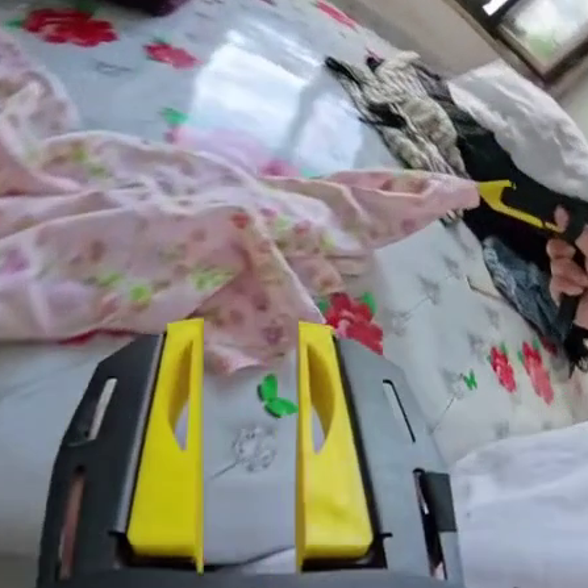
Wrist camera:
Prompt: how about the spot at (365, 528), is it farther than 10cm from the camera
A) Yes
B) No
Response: B

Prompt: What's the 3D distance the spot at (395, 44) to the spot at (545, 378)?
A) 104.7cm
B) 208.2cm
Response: B

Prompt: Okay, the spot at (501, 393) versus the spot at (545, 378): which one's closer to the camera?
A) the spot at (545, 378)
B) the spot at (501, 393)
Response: B

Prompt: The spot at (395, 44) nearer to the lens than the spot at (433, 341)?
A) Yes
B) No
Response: B

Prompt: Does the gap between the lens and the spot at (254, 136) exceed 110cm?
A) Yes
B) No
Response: B

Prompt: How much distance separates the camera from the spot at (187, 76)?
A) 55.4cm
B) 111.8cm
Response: A

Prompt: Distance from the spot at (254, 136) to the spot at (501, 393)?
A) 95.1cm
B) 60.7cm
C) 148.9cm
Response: B

